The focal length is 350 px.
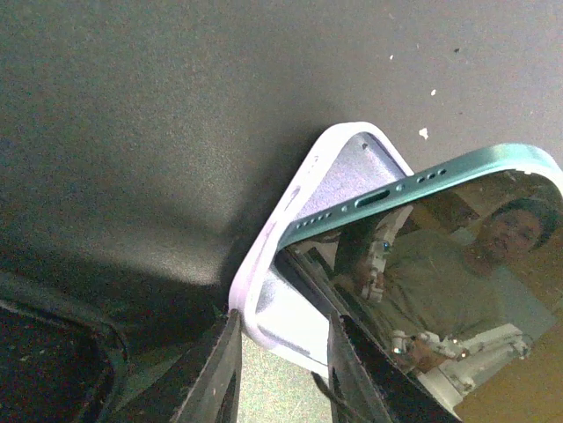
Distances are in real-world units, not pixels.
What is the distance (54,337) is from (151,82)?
2.28 inches

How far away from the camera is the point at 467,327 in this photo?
0.082 m

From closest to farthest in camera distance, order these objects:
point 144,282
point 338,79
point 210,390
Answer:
point 210,390, point 144,282, point 338,79

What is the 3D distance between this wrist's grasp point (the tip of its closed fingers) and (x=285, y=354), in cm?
1.4

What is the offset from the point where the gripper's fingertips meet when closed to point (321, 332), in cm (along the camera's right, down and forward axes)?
(1.3, 0.7, 2.3)

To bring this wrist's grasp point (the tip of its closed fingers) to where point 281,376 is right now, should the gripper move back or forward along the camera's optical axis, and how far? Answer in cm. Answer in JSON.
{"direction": "forward", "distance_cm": 1.9}

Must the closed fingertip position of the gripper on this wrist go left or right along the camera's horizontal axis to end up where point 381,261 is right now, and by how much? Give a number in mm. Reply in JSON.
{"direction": "right", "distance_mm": 23}

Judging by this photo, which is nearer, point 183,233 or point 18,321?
point 18,321

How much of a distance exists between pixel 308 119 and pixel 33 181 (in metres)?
0.073

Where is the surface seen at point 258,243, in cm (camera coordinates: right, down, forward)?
(-0.7, 0.8, 9.7)

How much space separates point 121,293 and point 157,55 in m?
0.055

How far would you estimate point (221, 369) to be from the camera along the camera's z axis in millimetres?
69

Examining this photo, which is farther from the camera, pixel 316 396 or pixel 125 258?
pixel 316 396

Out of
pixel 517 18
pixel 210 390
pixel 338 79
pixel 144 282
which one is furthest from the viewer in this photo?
pixel 517 18

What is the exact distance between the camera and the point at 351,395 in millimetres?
66

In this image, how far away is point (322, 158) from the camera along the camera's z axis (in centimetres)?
10.3

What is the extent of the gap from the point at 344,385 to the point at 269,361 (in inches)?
1.72

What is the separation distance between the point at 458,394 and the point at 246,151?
0.082 meters

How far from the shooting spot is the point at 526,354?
77 millimetres

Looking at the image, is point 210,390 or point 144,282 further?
point 144,282

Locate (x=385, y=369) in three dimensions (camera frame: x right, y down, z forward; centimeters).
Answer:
(1.9, 2.8, 6.2)

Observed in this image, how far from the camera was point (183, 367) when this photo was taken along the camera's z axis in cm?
6.3

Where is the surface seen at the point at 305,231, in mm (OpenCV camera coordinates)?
(6, 4, 90)

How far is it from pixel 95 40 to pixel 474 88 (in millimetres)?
168

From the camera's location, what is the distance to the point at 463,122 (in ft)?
0.546

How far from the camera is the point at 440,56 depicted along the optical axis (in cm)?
14.7

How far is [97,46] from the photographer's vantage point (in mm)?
71
